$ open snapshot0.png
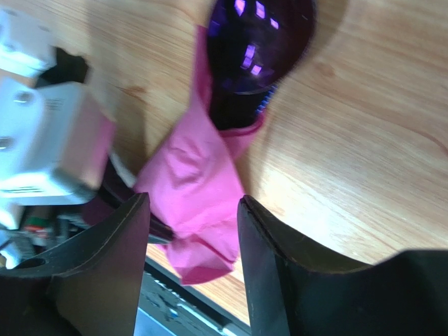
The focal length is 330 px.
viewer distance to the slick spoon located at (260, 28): 113 millimeters.
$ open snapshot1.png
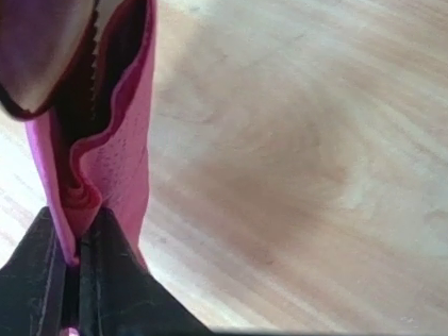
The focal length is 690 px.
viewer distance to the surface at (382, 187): 236 millimeters.
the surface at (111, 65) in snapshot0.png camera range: 188 millimeters.
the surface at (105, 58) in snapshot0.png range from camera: 187 millimeters.
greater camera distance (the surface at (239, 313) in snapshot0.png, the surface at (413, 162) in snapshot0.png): The surface at (239, 313) in snapshot0.png.
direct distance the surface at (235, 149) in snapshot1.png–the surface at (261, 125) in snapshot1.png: 14 millimeters.
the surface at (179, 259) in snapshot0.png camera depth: 249 millimeters.
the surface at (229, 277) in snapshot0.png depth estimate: 276 millimeters.
